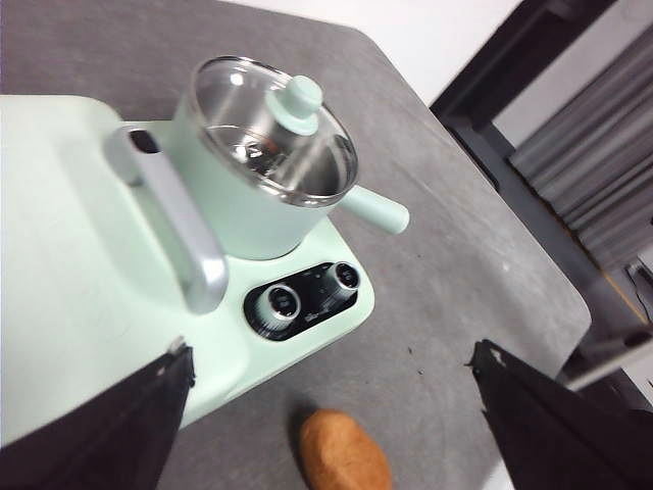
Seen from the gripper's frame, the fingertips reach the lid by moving 5.8 cm left, 3.5 cm up and 28.5 cm forward.
